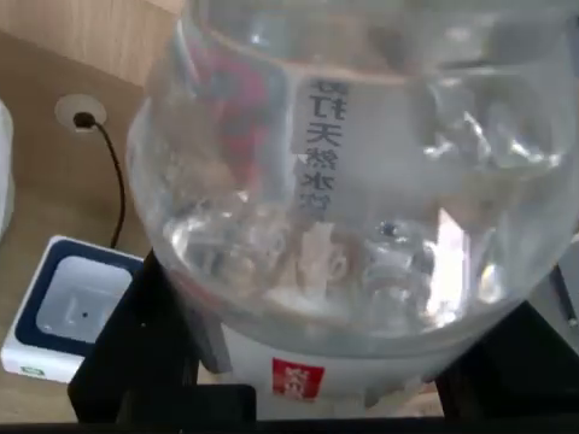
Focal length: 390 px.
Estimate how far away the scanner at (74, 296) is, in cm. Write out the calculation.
True span ≈ 12.1 cm
Edges: (39, 377), (97, 246)
Span in pixels = √((97 - 39)² + (377 - 246)²) = 143 px
Depth = focal length × true span / span in pixels = 390 × 12.1 / 143 = 33.0 cm
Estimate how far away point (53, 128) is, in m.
0.462
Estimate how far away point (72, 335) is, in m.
0.335
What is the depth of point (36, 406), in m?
0.328
